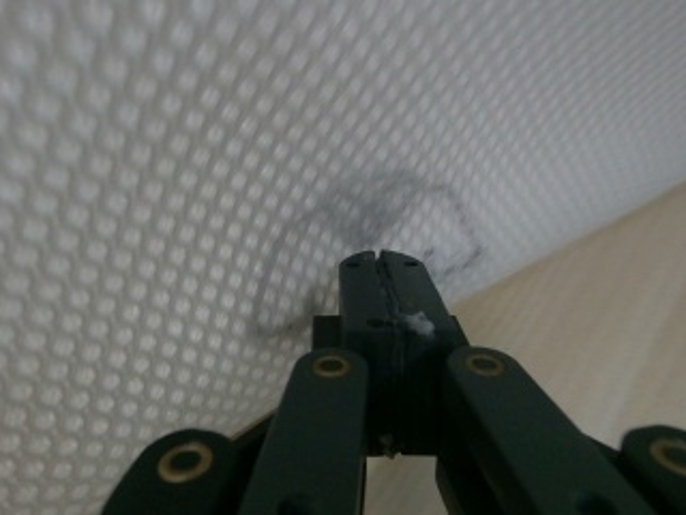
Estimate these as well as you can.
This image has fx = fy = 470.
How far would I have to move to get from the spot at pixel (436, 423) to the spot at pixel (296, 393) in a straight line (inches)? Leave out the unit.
1.1
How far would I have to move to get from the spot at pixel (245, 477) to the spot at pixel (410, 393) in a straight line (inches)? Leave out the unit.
1.2
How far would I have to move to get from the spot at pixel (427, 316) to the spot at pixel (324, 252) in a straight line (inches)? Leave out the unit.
1.3
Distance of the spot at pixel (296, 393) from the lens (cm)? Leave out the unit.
6.3
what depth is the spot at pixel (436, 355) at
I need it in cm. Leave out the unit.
7.5
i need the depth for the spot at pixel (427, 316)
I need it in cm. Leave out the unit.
7.9
